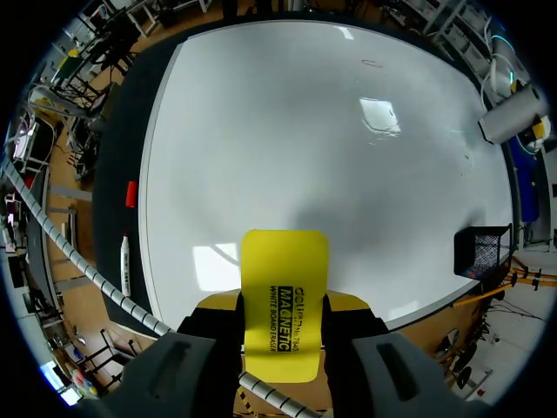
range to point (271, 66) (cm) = 21.4
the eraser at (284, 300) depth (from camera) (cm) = 9.0
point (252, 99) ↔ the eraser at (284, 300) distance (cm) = 23.5
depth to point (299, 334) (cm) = 8.6
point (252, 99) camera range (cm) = 21.0
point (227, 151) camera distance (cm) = 20.5
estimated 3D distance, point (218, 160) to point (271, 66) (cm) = 17.2
